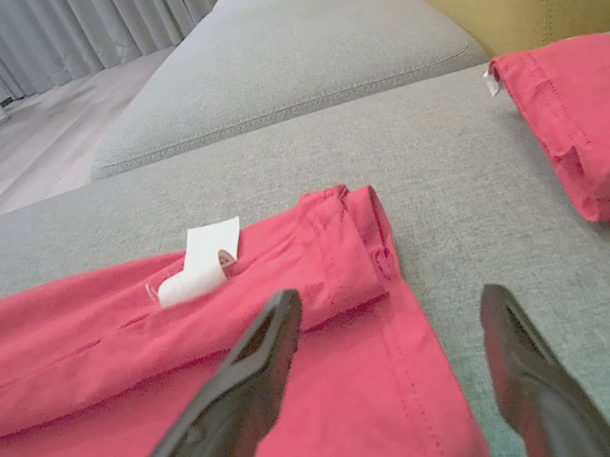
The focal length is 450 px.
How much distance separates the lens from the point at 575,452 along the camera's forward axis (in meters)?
0.057

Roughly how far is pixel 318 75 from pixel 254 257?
0.432 m

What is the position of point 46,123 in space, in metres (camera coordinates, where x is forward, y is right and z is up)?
(2.717, -1.383, 0.559)

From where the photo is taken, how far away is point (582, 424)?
0.060m

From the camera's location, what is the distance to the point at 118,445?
15.7cm

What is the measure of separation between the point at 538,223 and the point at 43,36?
4158 millimetres

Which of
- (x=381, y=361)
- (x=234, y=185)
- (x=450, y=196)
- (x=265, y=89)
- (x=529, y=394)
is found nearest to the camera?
(x=529, y=394)

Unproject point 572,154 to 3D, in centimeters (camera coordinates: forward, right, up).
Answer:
(16.1, 10.4, 3.0)

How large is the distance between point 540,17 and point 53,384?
0.548 m

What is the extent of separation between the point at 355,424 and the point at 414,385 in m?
0.021

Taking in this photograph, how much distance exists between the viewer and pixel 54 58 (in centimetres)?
367.4

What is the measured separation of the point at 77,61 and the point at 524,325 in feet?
13.697

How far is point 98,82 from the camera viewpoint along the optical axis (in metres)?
3.293

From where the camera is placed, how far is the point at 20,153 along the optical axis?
7.723 feet

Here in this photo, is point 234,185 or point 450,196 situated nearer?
point 450,196

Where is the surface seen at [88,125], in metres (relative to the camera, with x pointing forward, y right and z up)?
(2.341, -1.004, 0.478)

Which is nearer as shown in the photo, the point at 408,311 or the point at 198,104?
the point at 408,311

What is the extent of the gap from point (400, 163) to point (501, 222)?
0.080 metres

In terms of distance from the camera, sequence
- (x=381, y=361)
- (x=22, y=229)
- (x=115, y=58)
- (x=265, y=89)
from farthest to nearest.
(x=115, y=58)
(x=265, y=89)
(x=22, y=229)
(x=381, y=361)

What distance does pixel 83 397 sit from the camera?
166 mm

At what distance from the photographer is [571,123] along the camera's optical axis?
0.581ft

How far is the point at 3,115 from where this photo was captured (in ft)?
10.496
